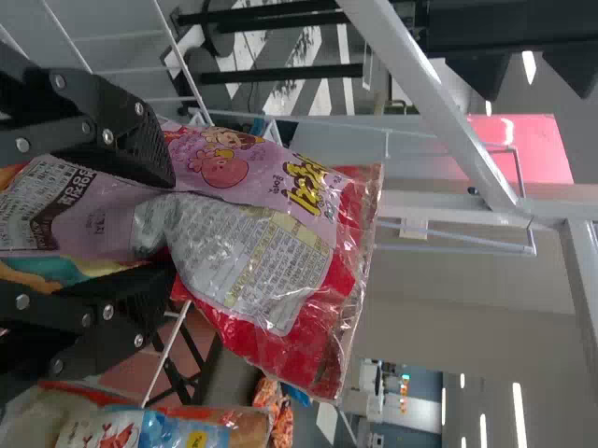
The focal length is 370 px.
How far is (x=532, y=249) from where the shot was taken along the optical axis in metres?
1.193

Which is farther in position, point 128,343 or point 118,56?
point 118,56

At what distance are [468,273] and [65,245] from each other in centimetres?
145.8

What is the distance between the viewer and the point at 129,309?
4.79 inches

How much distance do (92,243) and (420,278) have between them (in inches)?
56.65

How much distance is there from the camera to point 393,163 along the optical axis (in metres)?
1.856

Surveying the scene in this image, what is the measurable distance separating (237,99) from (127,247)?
2.483 metres

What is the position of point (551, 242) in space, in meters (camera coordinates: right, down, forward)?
(0.944, 0.078, 1.387)

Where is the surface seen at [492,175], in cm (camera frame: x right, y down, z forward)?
(11.8, -2.9, 22.8)

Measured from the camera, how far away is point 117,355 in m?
0.119

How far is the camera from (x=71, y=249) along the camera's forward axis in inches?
5.54

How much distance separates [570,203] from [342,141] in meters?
1.855

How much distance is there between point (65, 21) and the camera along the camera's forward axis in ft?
4.112

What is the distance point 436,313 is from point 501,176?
1358 millimetres

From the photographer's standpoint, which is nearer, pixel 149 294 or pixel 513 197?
pixel 149 294

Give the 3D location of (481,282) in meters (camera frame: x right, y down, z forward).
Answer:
(0.668, 0.227, 1.372)

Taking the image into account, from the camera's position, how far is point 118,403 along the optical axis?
0.163 meters

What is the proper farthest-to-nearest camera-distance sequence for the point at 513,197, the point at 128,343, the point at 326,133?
the point at 326,133 > the point at 513,197 > the point at 128,343

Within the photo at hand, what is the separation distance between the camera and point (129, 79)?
1.568 meters

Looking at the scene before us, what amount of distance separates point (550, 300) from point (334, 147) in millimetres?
1242

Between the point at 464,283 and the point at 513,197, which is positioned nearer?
the point at 513,197

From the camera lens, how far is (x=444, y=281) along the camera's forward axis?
1419mm

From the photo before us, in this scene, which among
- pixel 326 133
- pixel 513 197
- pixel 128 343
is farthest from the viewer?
pixel 326 133
